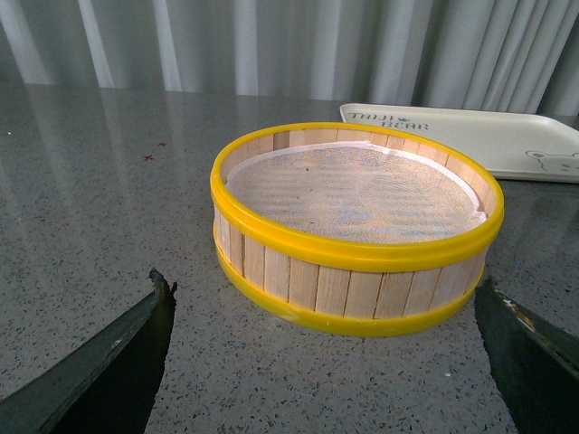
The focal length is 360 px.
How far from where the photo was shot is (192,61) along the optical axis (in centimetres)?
70.8

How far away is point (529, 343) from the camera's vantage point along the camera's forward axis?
0.260 feet

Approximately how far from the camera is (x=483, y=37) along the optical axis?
0.651m

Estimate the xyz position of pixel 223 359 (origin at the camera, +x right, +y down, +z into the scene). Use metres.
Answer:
(-0.037, 0.079, 0.207)

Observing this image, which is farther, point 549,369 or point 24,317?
point 24,317

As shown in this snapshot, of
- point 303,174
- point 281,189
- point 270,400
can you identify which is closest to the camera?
point 270,400

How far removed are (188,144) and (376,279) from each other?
36.7cm

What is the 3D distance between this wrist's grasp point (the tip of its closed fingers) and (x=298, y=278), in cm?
11.0

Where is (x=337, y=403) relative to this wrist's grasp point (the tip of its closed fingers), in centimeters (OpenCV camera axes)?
(1.7, 7.3, 8.5)

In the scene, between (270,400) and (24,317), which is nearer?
(270,400)

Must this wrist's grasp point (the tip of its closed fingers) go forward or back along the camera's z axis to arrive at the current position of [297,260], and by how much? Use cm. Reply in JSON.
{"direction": "forward", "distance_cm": 10.3}

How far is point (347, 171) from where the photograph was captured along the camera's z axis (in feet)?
1.190

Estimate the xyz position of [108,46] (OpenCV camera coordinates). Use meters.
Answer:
(-0.347, -0.337, 0.686)

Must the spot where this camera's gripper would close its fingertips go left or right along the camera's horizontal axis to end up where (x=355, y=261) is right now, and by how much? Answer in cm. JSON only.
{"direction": "right", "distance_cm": 2.6}

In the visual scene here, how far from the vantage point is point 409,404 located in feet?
0.615

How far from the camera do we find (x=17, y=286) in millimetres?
248

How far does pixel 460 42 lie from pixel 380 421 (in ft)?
2.286

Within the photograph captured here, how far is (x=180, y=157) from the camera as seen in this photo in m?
0.447

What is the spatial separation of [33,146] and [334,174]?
1.284ft

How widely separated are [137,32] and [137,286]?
2.098 ft

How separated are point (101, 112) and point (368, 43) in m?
0.504

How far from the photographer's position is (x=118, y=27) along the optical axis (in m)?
0.683

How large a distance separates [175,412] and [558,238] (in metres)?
0.356

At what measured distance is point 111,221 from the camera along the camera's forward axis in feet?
1.053

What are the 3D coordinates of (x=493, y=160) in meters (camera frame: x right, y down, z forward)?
(0.283, -0.086, 0.496)

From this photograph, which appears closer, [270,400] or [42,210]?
[270,400]

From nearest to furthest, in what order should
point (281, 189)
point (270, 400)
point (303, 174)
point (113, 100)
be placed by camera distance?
point (270, 400) < point (281, 189) < point (303, 174) < point (113, 100)
